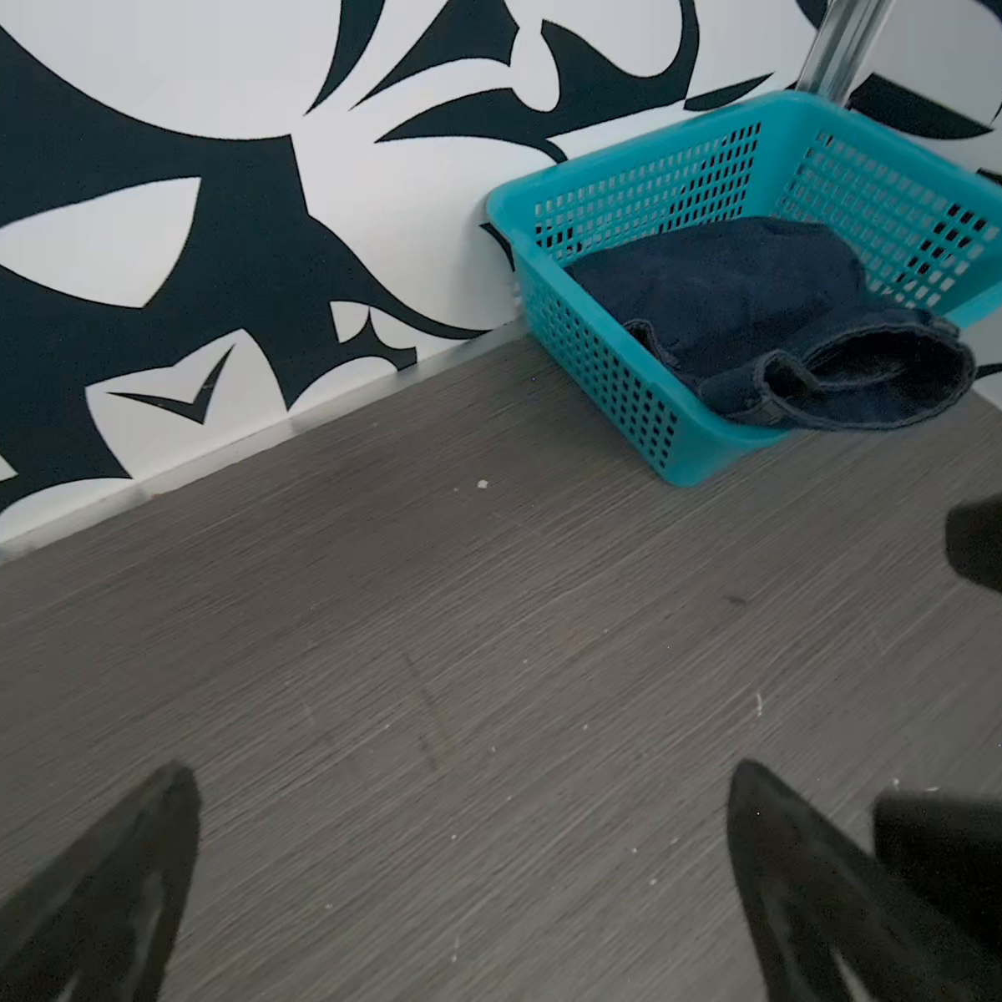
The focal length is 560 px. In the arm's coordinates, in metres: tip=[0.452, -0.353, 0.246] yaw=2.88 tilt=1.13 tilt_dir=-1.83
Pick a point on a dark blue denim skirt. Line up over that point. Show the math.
Dark blue denim skirt: pixel (760, 320)
Going straight down, the gripper lands at: (446, 896)
Offset right in the image ≈ 0.232 m
Offset up in the image ≈ 0.327 m
Image right, in the arm's axes = (cos(yaw), sin(yaw)) = (cos(2.88), sin(2.88)) = (-0.966, 0.259)
Image up, in the arm's axes = (-sin(yaw), cos(yaw)) = (-0.259, -0.966)
Move = offset right · image right + offset up · image up = 0.232 · (-0.966, 0.259) + 0.327 · (-0.259, -0.966) = (-0.309, -0.256) m
Target = tip + move = (0.452, -0.353) + (-0.309, -0.256) = (0.143, -0.609) m
Distance to move = √((-0.309)² + (-0.256)²) = 0.401 m
Already lined up (within 0.02 m)? 0.401 ≥ 0.02, so no
